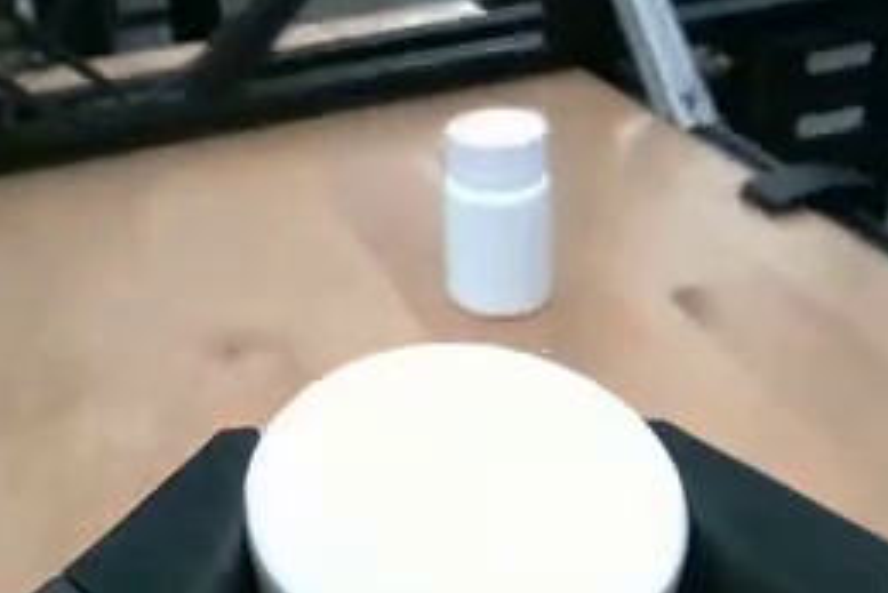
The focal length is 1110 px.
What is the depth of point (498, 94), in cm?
62.5
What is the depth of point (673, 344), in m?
0.394
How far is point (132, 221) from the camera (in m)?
0.522
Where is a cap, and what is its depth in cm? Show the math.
Position in the image: (468, 539)
Edge pixels: (262, 572), (677, 572)
Apparent size = 677 − 262 = 415 px
True size ≈ 3.1 cm
Depth = focal length × true size / apparent size = 1110 × 3.1 / 415 = 8.3 cm
